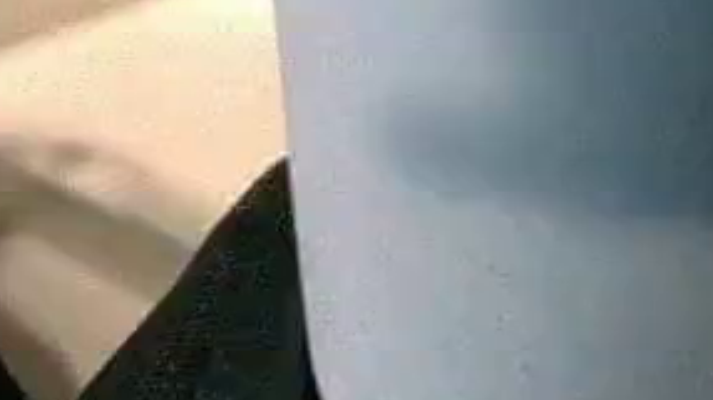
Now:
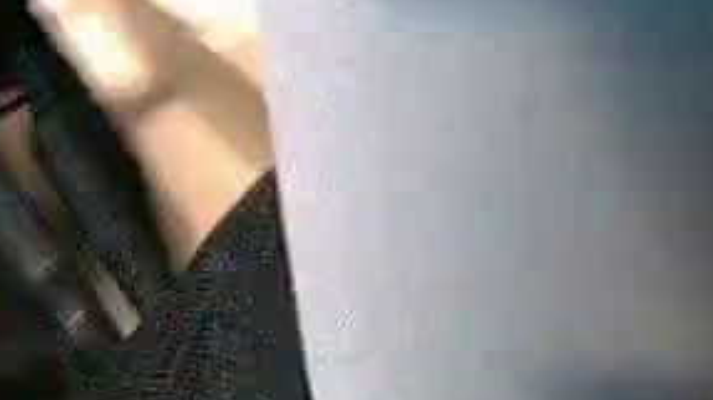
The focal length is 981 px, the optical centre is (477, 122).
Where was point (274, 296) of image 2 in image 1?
on the gripper
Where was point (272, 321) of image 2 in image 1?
on the gripper
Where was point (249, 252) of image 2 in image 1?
on the gripper
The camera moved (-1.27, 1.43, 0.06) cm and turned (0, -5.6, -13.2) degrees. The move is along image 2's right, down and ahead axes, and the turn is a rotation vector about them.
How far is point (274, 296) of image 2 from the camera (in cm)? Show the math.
Same point in image 1: it moves with the camera, so can't triangulate
Estimated depth ≈ 7.9 cm
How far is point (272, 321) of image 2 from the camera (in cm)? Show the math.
Same point in image 1: it moves with the camera, so can't triangulate
Estimated depth ≈ 7.7 cm
